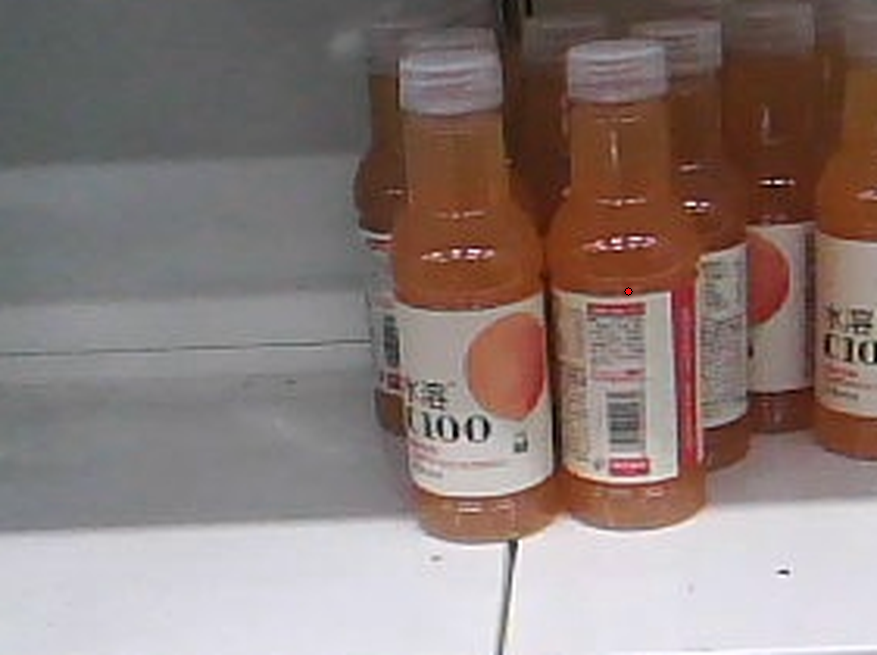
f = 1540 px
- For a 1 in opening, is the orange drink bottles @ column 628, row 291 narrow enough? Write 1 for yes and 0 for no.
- 0
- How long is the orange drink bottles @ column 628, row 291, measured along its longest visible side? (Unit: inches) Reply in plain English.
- 7.8 in.
